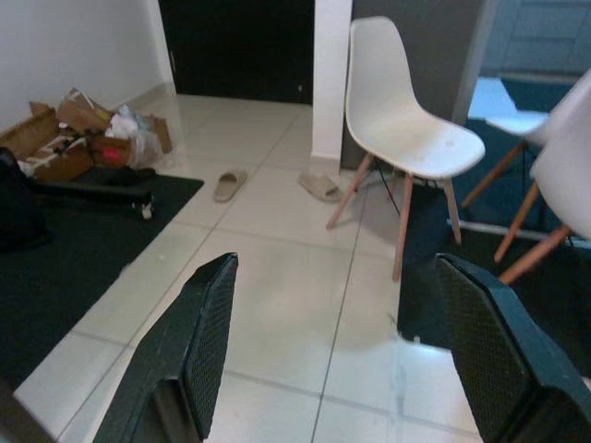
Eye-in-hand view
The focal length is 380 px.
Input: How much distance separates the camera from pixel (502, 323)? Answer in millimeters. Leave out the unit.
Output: 75
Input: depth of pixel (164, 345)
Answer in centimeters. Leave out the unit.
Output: 7.2
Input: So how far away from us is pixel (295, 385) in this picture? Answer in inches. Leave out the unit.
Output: 35.2
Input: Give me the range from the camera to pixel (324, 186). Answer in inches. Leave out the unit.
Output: 60.9
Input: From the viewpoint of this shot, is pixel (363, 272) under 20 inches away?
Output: no
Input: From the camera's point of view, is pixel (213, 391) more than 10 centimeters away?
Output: no
